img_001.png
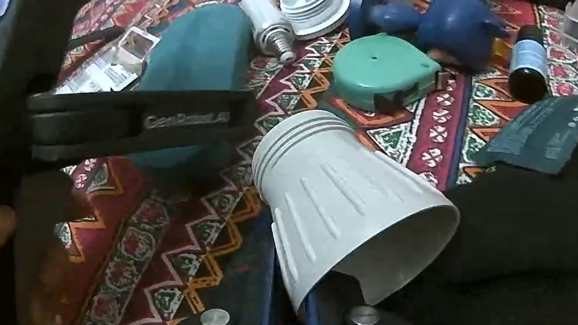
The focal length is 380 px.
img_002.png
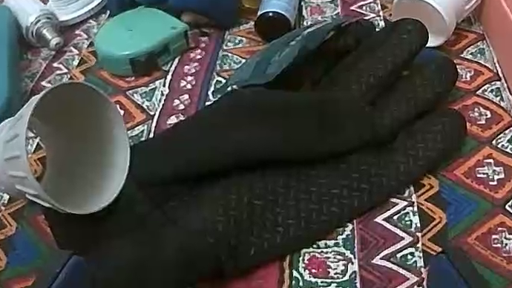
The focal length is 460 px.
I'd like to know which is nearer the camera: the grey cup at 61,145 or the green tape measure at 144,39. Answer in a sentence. In this photo, of the grey cup at 61,145 and the green tape measure at 144,39, the one closer to the camera is the grey cup.
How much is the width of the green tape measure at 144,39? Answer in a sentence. Width-wise, the green tape measure at 144,39 comes in at 6.3 centimeters.
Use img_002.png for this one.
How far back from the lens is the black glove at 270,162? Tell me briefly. The depth of the black glove at 270,162 is 21.0 centimeters.
